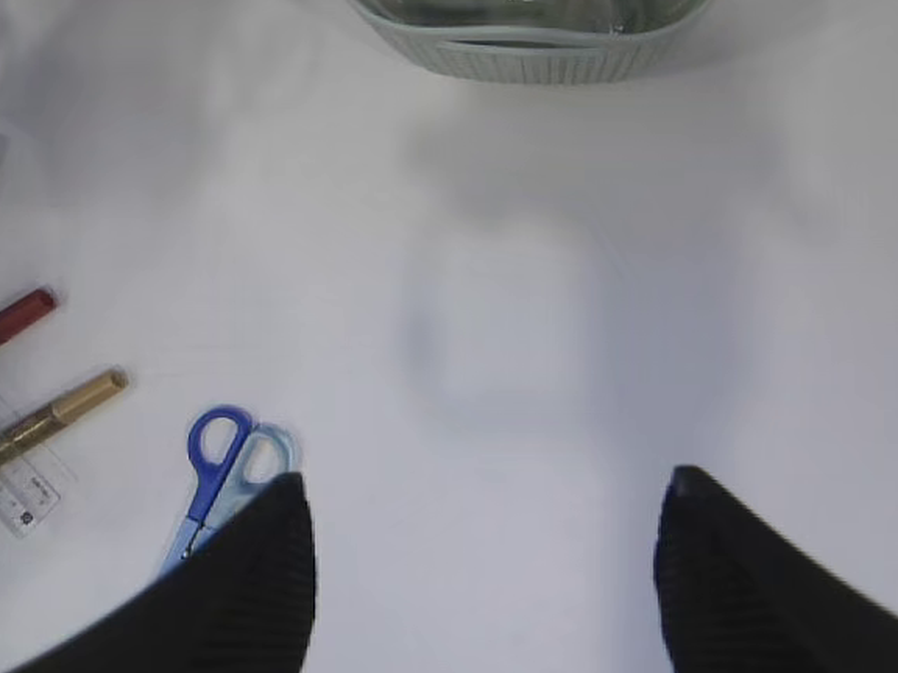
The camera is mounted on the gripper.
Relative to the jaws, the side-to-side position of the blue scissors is 11.9 centimeters left.
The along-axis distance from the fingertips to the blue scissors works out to 21.0 centimeters.
